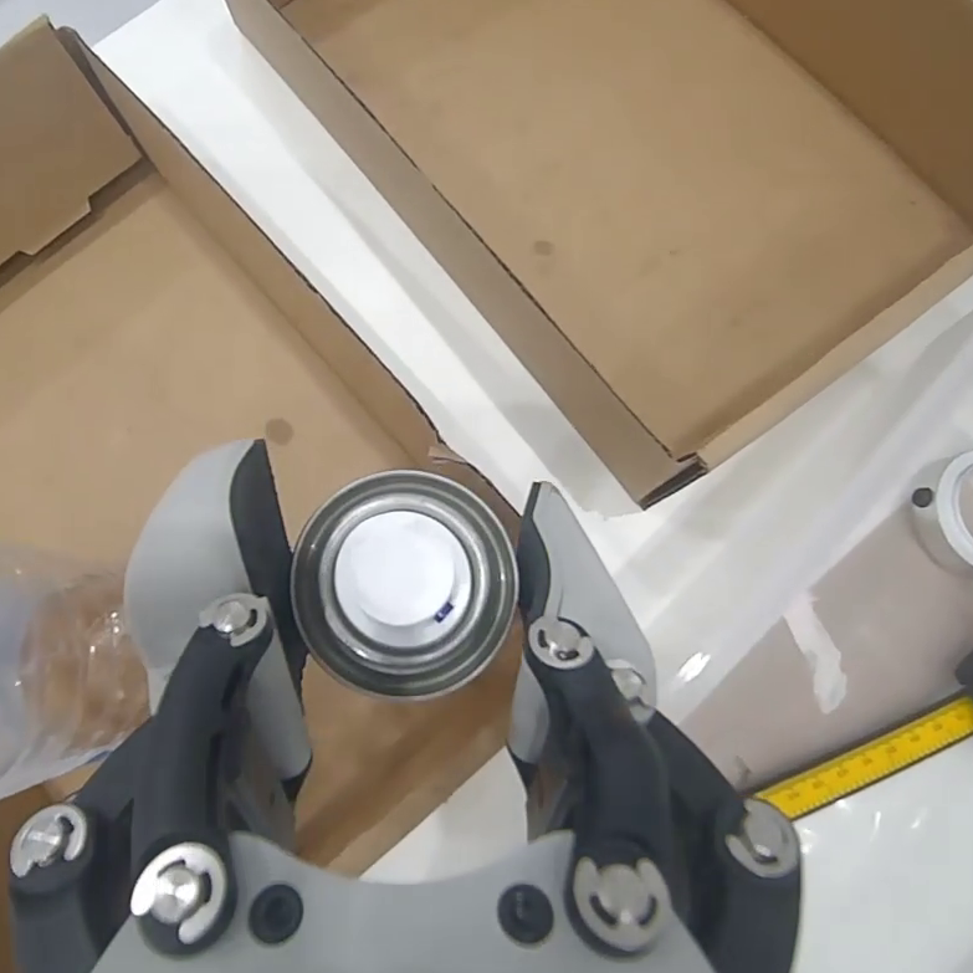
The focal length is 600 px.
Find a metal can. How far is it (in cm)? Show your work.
Pixel: (404, 569)
Opposite edges: (405, 470), (405, 698)
Span in the image = 698 − 470 = 228 px
Real span ≈ 4.4 cm
Depth = focal length × real span / span in the image = 600 × 4.4 / 228 = 11.6 cm
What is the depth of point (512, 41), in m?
0.286
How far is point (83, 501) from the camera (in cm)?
25.6
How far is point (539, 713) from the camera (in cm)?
9.1
